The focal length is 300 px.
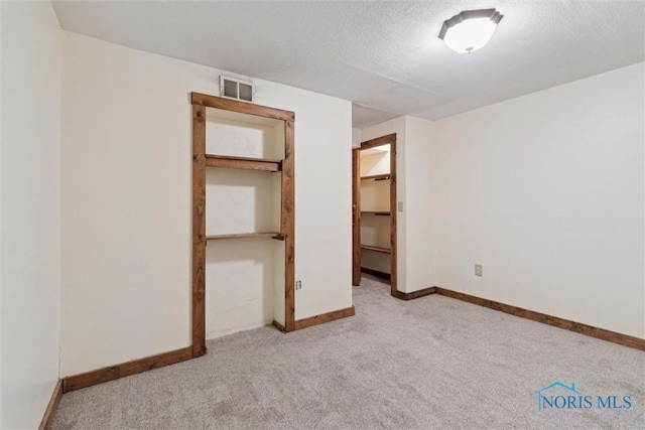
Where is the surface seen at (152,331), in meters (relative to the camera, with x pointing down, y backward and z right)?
(0.84, -2.16, -1.22)

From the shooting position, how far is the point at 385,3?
1665 mm

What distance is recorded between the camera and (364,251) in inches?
215

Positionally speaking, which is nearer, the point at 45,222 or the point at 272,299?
the point at 45,222

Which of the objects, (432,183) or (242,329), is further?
(432,183)

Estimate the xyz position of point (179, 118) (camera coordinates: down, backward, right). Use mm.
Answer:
(-726, -2258, -1069)

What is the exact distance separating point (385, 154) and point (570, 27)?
3.19 meters

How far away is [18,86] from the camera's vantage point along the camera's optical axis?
1.21m

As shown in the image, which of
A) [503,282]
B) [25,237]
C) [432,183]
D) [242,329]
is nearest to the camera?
[25,237]

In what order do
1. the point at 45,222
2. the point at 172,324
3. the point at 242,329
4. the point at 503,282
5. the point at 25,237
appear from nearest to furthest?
the point at 25,237 → the point at 45,222 → the point at 172,324 → the point at 242,329 → the point at 503,282

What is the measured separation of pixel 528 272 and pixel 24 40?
13.5 ft

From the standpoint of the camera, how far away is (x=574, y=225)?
110 inches

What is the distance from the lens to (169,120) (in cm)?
222

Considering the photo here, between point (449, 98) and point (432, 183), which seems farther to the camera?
point (432, 183)

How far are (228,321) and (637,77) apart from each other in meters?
3.98

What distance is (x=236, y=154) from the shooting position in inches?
107

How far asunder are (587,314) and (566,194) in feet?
3.61

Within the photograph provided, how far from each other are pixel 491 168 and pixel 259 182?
8.54ft

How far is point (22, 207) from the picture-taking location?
125 centimetres

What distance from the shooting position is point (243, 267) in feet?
9.20

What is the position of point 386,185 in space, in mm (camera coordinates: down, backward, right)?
(-490, -5051, 1074)

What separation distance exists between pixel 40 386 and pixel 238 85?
228 cm

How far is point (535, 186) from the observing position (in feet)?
10.0
